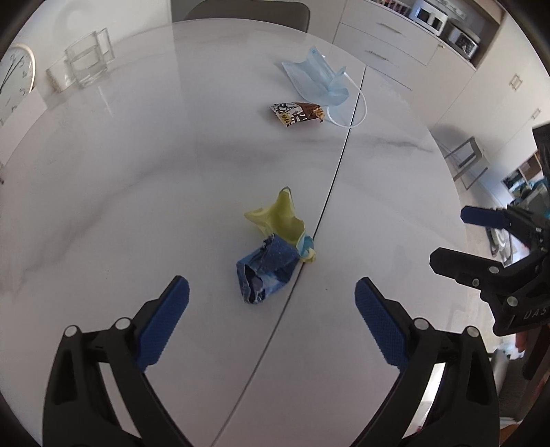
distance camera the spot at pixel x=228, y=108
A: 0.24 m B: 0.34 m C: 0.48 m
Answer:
A: 0.24 m
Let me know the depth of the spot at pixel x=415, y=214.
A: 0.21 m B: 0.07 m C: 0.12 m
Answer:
A: 0.21 m
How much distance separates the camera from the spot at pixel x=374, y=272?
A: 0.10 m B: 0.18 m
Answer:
B: 0.18 m
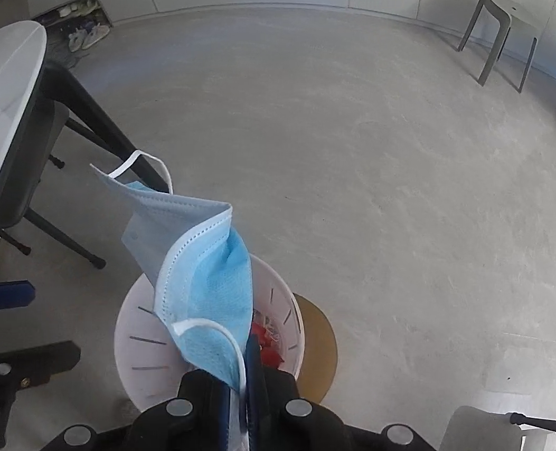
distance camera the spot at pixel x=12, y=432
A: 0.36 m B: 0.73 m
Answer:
B: 0.73 m
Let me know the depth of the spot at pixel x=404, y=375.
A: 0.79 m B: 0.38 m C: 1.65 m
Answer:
A: 0.79 m
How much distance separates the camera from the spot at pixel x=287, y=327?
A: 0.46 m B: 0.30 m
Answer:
A: 0.46 m
